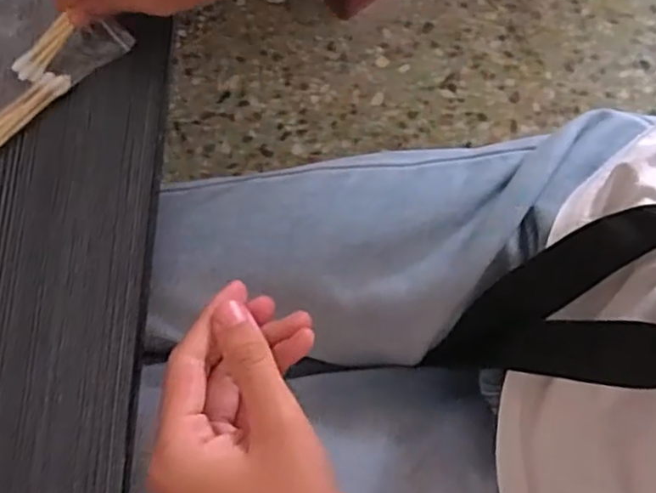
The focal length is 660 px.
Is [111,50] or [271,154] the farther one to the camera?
[271,154]

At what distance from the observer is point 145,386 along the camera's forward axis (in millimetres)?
384

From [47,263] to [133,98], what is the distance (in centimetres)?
10.4

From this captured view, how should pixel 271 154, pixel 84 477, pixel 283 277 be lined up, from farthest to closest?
pixel 271 154, pixel 283 277, pixel 84 477

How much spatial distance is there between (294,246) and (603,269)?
0.546 ft

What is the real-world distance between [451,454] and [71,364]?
219 millimetres

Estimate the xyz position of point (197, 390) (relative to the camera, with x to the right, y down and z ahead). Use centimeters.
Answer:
(-5.2, 5.7, 26.7)

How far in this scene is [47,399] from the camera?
0.346m

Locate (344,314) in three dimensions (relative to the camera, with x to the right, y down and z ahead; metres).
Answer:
(0.009, 0.040, 0.398)

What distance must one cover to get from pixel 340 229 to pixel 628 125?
0.695 ft

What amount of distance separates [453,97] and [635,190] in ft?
1.824

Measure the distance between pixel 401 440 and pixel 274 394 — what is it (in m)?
0.154

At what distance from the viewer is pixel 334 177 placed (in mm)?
418

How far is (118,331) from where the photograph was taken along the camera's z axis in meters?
0.360

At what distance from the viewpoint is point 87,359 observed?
1.160 feet

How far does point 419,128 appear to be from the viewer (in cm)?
89.3

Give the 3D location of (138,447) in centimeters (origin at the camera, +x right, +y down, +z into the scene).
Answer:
(-10.6, 11.2, 37.8)

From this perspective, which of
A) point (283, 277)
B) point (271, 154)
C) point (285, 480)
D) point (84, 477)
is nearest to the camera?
point (285, 480)

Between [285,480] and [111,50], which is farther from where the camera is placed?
[111,50]

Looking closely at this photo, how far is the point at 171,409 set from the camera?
0.858 ft

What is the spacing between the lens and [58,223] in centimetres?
35.9

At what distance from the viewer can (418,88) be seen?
0.906 m
